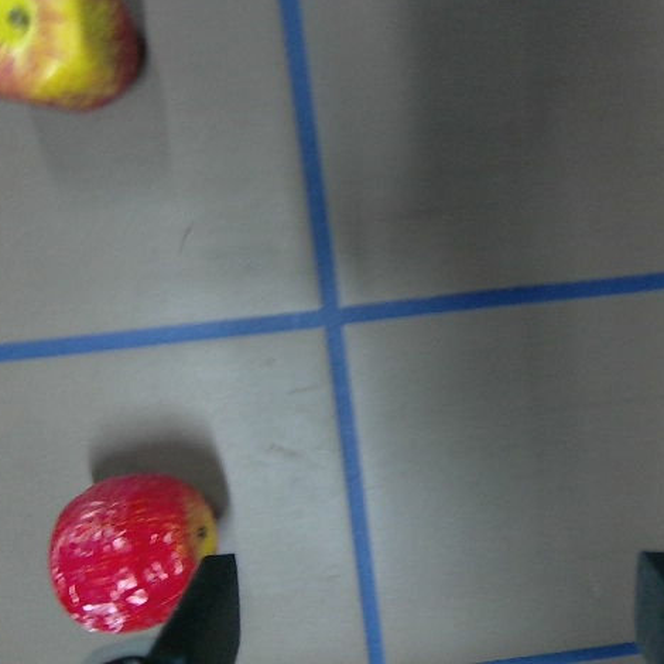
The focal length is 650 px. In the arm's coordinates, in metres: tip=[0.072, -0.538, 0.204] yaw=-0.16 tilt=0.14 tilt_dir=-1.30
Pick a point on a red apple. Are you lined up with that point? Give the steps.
Red apple: pixel (129, 543)
Going straight down, the gripper lands at: (389, 346)
Gap right in the image ≈ -0.135 m
Gap up in the image ≈ -0.086 m
Image right, in the arm's axes = (cos(yaw), sin(yaw)) = (cos(-0.16), sin(-0.16)) = (0.987, -0.159)
Image up, in the arm's axes = (-sin(yaw), cos(yaw)) = (0.159, 0.987)
Move = gap right × image right + gap up × image up = -0.135 × (0.987, -0.159) + (-0.086) × (0.159, 0.987) = (-0.147, -0.063) m
Target = tip + move = (0.072, -0.538) + (-0.147, -0.063) = (-0.075, -0.601) m
Length of the move = √((-0.147)² + (-0.063)²) = 0.160 m
Lined up (within 0.02 m)? 0.160 ≥ 0.02, so no
